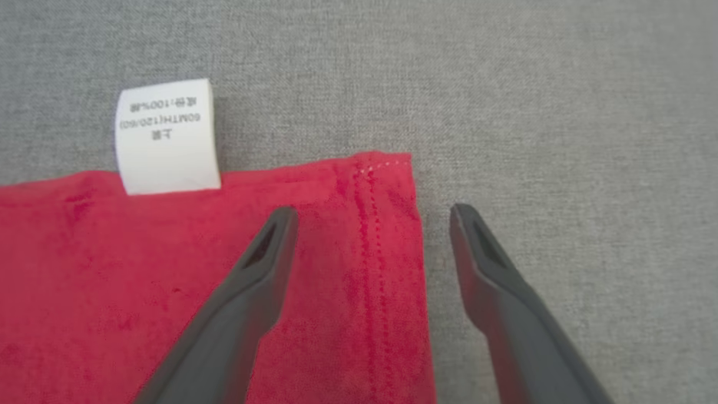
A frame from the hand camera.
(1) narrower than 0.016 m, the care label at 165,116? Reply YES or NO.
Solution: NO
